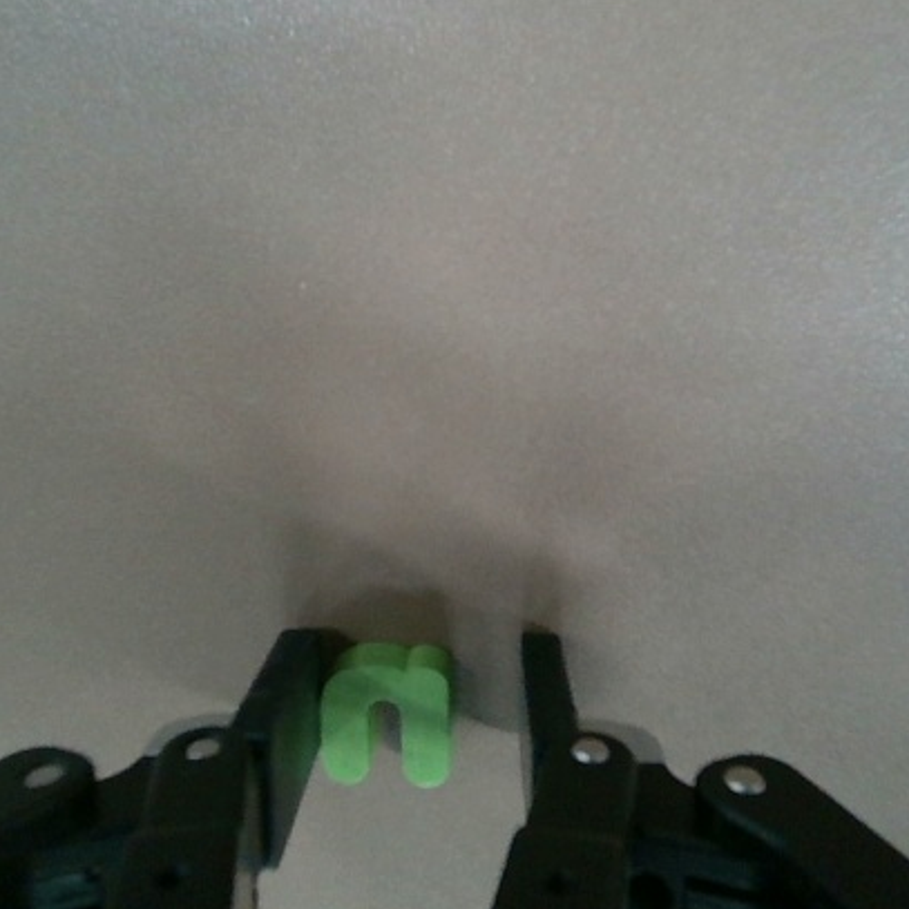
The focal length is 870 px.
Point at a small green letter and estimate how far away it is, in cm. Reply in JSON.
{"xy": [409, 677], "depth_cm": 14.9}
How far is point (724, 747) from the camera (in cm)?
15.7
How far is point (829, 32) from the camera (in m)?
0.13
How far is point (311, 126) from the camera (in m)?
0.14
